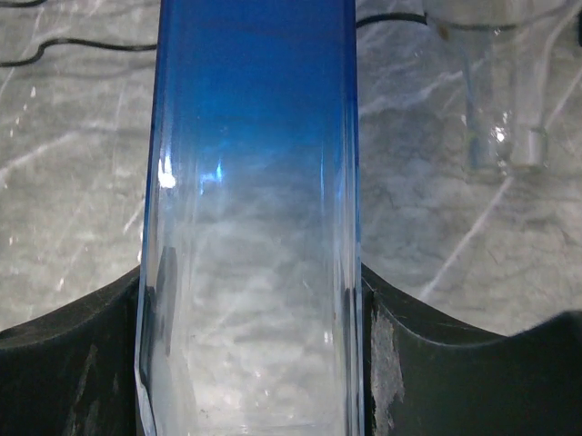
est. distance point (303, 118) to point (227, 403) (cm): 8.1
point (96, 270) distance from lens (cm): 23.5
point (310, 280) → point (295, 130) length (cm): 4.3
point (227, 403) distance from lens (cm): 10.4
